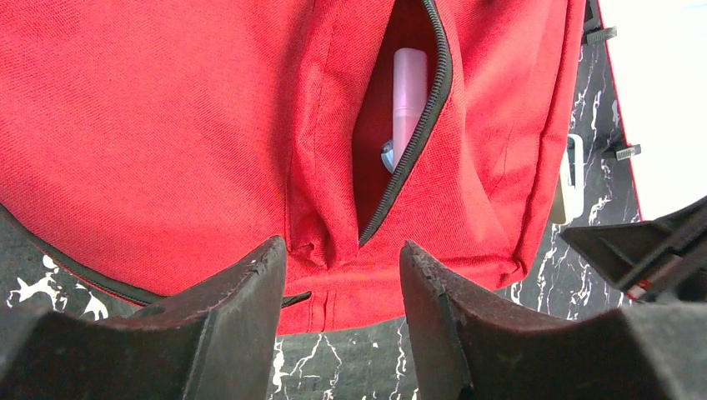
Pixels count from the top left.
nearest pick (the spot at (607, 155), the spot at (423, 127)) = The spot at (423, 127)
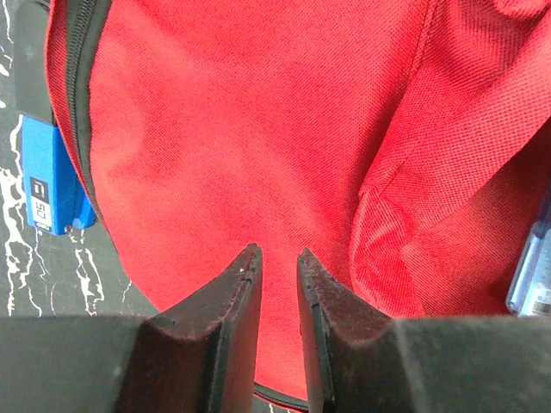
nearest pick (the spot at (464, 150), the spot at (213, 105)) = The spot at (464, 150)
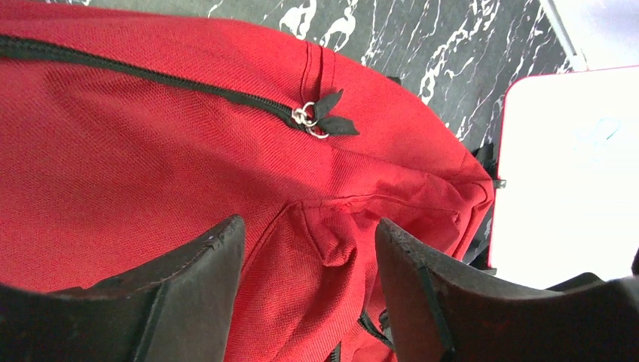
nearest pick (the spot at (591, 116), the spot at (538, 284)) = The spot at (591, 116)
